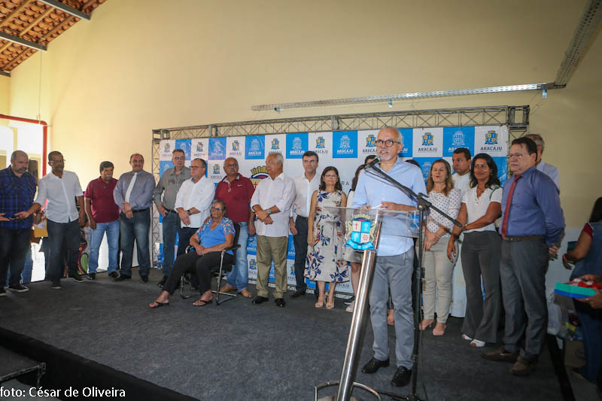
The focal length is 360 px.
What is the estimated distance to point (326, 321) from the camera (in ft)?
11.9

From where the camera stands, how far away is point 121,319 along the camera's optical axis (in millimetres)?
3572

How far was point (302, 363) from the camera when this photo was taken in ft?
8.75

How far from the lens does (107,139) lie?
8203mm

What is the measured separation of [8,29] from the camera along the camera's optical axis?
8938mm

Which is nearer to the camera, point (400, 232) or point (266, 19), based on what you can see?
point (400, 232)

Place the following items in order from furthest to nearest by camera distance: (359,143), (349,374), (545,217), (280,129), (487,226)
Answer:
(280,129) → (359,143) → (487,226) → (545,217) → (349,374)

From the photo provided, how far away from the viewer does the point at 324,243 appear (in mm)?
4090

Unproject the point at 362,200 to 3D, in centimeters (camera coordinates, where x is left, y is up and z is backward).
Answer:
(-42, 0, -246)

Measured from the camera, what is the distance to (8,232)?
4.38 meters

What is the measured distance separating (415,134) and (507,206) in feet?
6.17

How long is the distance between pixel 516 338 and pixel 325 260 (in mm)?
1924

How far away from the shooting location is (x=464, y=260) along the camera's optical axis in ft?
10.5

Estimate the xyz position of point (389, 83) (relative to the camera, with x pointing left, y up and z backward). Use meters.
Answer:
(-1.24, 1.64, -5.08)

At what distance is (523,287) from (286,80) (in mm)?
4516

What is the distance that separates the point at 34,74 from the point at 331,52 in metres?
9.21

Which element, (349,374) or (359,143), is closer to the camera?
(349,374)

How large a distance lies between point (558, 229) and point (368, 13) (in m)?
4.08

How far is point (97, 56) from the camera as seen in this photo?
27.8ft

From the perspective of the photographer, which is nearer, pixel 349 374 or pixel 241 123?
pixel 349 374

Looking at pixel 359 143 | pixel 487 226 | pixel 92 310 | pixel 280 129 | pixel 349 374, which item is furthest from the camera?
pixel 280 129

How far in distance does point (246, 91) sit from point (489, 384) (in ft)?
17.7

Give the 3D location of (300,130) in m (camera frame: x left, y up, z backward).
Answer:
(0.01, 1.10, -5.68)
